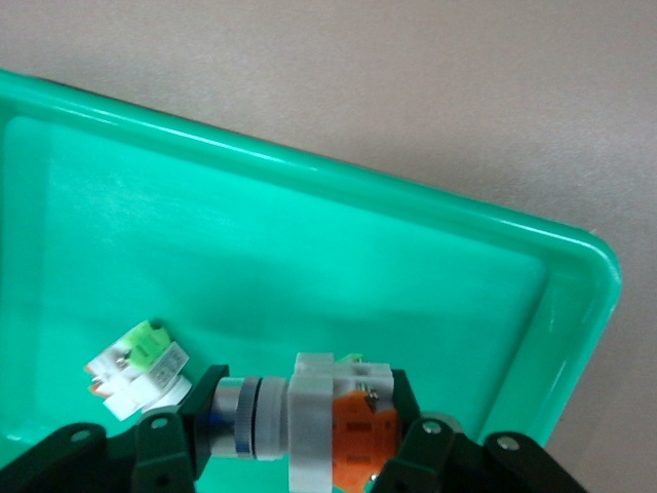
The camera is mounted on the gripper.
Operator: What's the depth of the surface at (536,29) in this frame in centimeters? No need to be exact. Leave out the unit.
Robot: 18
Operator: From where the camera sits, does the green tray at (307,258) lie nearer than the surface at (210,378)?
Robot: No.
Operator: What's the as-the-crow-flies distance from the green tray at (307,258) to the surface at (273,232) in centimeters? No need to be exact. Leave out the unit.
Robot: 2
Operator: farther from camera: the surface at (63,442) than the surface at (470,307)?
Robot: No.
